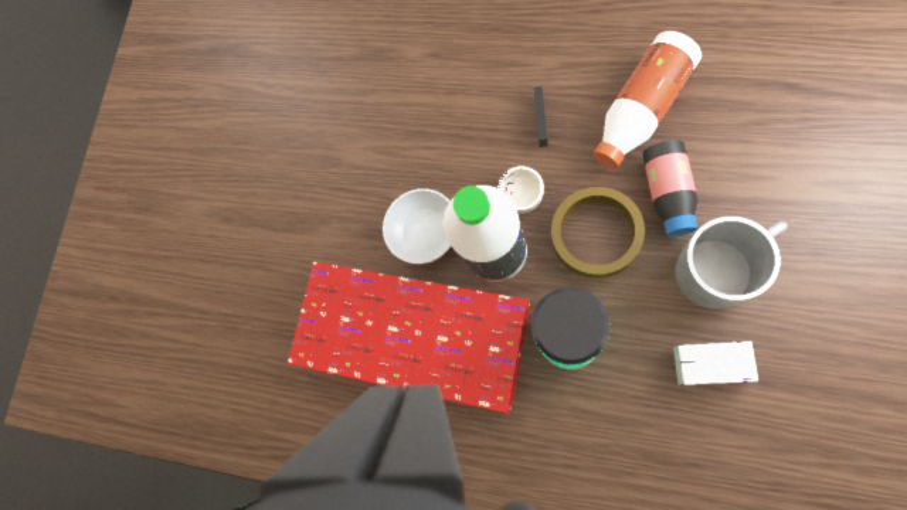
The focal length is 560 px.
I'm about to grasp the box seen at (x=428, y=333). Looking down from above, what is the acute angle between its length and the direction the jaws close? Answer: 13 degrees.
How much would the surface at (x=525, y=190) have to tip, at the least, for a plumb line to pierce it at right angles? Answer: 0 degrees.
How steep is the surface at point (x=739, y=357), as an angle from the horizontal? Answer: 0 degrees.
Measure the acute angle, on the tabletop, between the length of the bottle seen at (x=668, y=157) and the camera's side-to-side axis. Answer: 83 degrees.
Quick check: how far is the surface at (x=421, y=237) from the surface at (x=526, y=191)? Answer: 5.1 inches.
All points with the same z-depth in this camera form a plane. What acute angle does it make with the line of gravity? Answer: 73 degrees.
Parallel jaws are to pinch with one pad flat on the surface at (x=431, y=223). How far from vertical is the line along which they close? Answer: 0 degrees.
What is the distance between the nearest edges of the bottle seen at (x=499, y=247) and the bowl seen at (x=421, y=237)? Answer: 0.3 inches.
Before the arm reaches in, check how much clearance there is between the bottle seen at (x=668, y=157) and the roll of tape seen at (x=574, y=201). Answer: 0.6 inches.
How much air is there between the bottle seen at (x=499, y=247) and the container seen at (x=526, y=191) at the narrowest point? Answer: 0.5 inches.
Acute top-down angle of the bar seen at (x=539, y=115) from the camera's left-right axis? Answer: 87 degrees.
